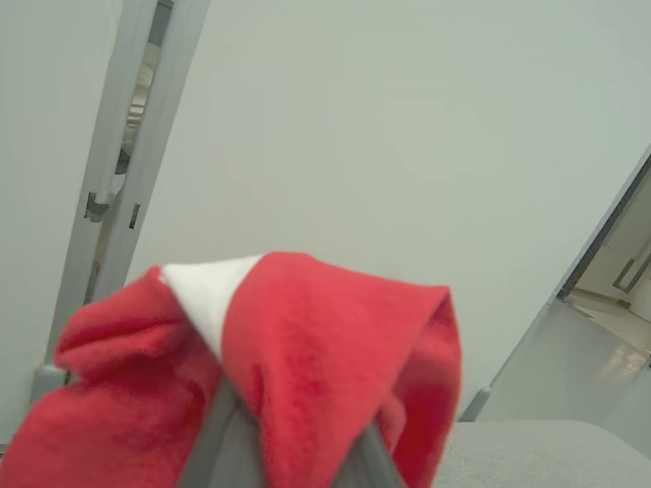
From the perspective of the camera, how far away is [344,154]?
699 mm

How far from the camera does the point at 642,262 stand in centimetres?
458.2

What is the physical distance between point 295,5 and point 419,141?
0.974 ft

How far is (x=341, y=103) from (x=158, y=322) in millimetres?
602

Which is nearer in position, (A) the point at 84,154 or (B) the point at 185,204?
(A) the point at 84,154

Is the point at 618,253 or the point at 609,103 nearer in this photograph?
the point at 609,103

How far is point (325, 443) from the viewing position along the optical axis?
6.8 cm

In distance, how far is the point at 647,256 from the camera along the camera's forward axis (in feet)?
14.971

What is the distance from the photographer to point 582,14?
798 millimetres

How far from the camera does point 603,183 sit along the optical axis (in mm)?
1053

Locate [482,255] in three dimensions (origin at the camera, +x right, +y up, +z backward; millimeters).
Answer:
(323, -26, -970)

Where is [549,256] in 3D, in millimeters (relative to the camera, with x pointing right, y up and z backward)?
(511, -31, -1085)

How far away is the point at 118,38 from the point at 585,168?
928 mm

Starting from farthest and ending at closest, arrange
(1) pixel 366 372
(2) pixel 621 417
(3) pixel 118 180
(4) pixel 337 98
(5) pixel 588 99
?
(2) pixel 621 417 → (5) pixel 588 99 → (4) pixel 337 98 → (3) pixel 118 180 → (1) pixel 366 372

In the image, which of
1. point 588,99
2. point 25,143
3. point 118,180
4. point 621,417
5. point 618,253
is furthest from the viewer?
point 618,253

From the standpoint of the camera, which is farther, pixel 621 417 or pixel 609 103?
pixel 621 417

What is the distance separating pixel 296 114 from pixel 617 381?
3.059 metres

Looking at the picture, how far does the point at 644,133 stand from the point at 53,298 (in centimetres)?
119.9

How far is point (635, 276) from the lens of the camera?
4.622m

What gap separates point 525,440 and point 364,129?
0.558 m

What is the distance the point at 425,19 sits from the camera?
2.170 feet

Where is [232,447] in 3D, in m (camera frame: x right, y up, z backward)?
(-0.014, -0.032, -0.067)

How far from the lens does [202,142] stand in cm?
58.9
